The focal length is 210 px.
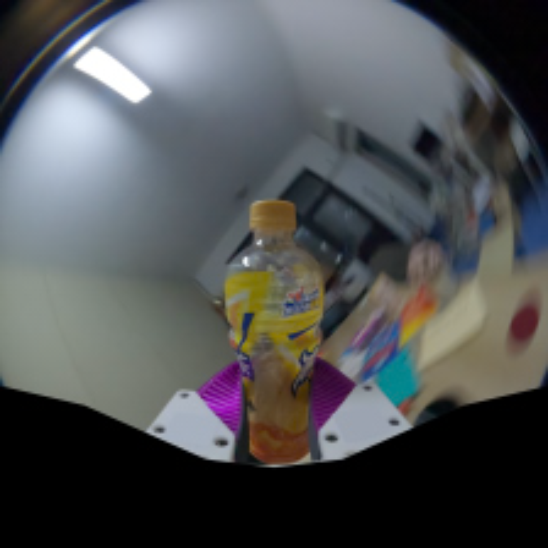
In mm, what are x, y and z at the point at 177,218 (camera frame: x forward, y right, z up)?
(2594, -1295, 725)

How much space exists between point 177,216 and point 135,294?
1164 millimetres

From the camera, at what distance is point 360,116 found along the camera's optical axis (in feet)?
7.39

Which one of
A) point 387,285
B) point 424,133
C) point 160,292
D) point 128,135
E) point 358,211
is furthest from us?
point 358,211

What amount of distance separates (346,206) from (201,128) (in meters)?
2.68

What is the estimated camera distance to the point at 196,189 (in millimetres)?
2530

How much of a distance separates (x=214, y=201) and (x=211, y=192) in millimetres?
195

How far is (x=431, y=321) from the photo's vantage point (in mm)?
437

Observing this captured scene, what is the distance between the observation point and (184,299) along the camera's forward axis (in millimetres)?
3121

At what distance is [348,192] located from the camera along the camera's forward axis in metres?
3.51

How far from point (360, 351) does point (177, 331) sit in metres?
2.25

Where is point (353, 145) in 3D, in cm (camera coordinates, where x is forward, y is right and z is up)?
(318.2, 143.4, 231.3)

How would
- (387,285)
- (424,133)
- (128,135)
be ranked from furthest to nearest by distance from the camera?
(424,133) > (128,135) > (387,285)

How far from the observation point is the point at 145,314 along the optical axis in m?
2.18

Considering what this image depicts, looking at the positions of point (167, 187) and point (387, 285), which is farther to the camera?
point (167, 187)

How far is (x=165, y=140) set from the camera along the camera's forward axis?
5.522 ft

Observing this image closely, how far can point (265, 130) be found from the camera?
2.66 m

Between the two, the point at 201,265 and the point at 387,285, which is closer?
the point at 387,285

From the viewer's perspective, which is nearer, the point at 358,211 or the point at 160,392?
the point at 160,392

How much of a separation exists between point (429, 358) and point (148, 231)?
283.7 centimetres

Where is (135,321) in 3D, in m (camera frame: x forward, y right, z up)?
(1.943, -1.518, -0.531)

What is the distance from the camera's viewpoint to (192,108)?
63.45 inches

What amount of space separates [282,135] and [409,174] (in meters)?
2.22
